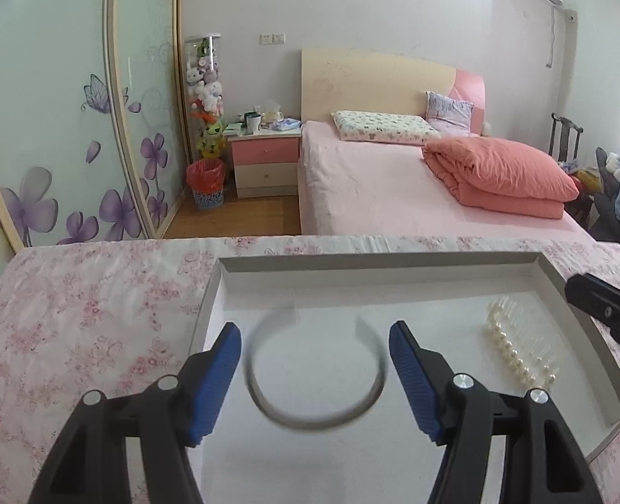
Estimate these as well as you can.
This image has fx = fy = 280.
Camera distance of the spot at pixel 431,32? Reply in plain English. The range from the camera to the spot at pixel 431,32 is 147.7 cm.
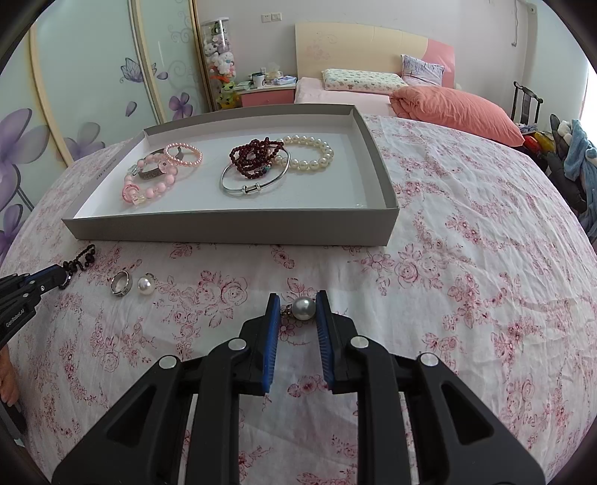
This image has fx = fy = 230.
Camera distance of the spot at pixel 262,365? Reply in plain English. The range from the camera to the spot at pixel 262,365 is 6.6 cm.
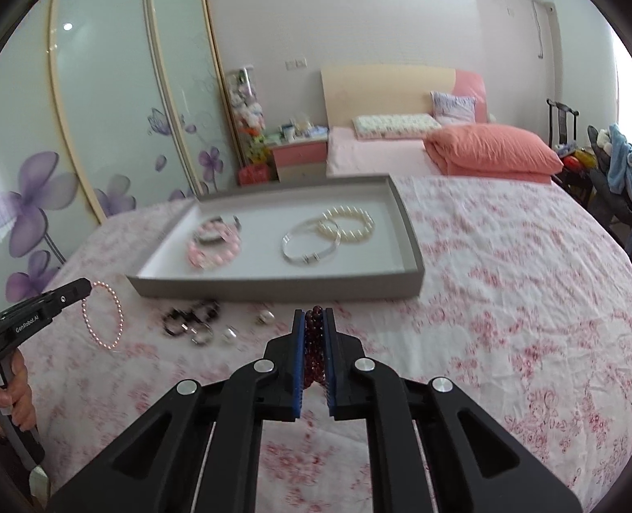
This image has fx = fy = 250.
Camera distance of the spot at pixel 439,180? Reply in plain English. The range from the camera to the spot at pixel 439,180 is 38.6 cm.
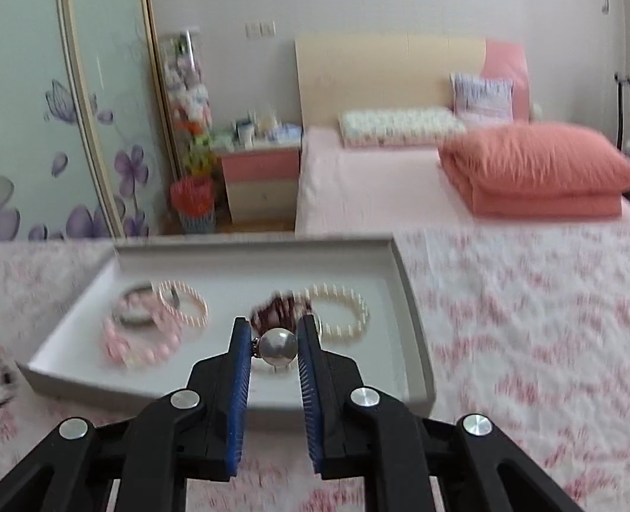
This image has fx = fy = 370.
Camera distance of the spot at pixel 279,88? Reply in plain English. The range from the camera to the spot at pixel 279,88 is 206.8 cm.
